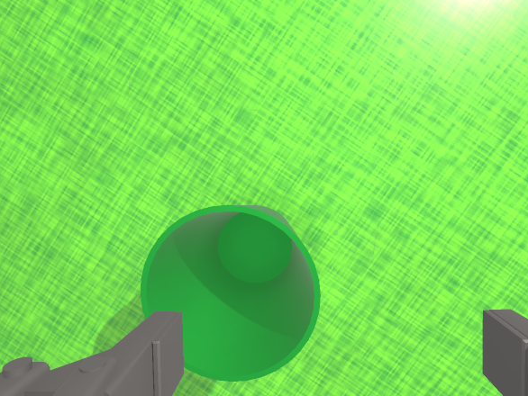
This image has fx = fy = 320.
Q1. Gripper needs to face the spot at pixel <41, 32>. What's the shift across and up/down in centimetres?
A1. 20.3cm to the left, 15.3cm up

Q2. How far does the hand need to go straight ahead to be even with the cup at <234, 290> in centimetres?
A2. 13.6cm

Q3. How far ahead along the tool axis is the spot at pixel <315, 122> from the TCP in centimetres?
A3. 14.9cm

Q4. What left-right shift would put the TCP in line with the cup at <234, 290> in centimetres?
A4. 5.4cm to the left

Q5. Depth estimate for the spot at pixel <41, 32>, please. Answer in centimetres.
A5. 24.1cm

